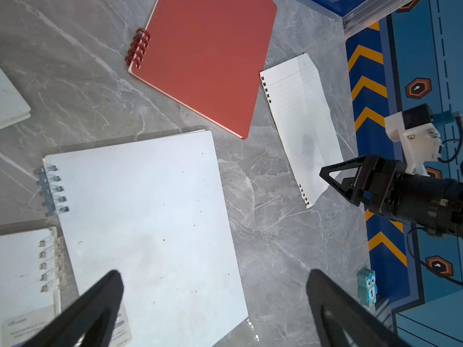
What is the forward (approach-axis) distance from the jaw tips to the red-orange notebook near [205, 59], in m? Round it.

approximately 0.26 m

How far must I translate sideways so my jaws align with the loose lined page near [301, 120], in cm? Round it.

right: 17 cm

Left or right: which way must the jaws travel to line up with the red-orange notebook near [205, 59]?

left

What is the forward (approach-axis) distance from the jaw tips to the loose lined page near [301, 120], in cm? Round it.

approximately 32 cm

